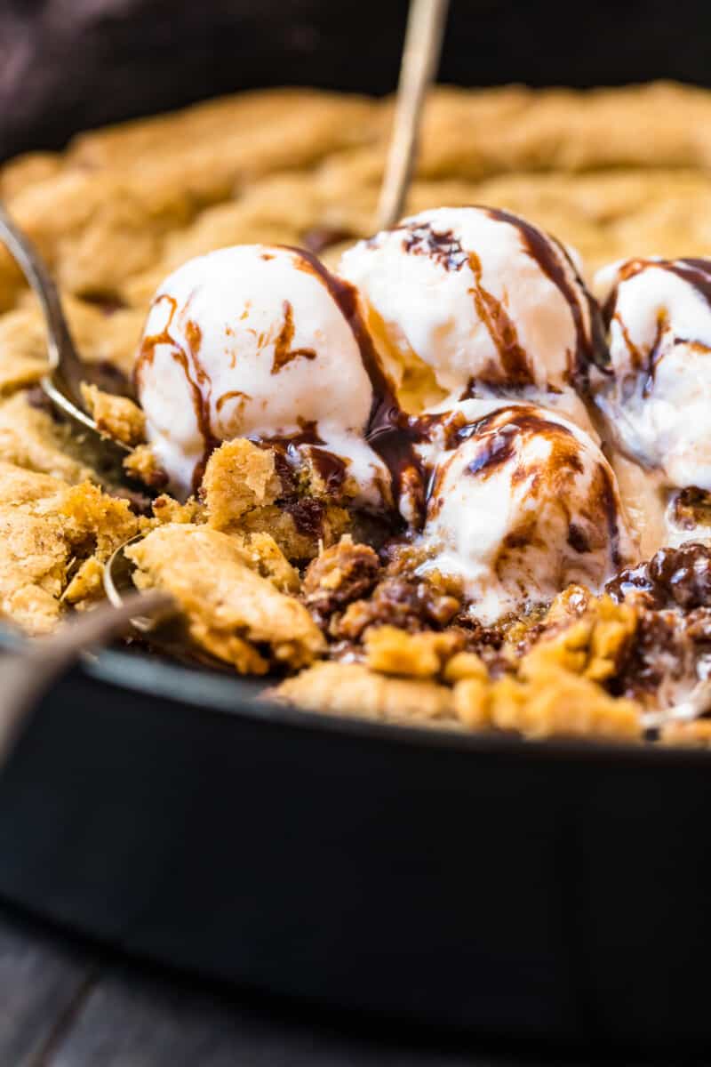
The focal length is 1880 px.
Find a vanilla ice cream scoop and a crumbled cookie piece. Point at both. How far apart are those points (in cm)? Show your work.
Vanilla ice cream scoop: at (477, 303), depth ≈ 36.9 cm
Crumbled cookie piece: at (226, 598), depth ≈ 31.9 cm
Difference in the image plane ≈ 7.3 cm
Depth difference = 36.9 - 31.9 = 5.0 cm
Distance = sqrt(difference in the image plane^2 + depth difference^2) = sqrt(7.3^2 + 5.0^2) = 8.8 cm
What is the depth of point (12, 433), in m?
0.395
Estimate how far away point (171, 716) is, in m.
0.281
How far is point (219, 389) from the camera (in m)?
0.367
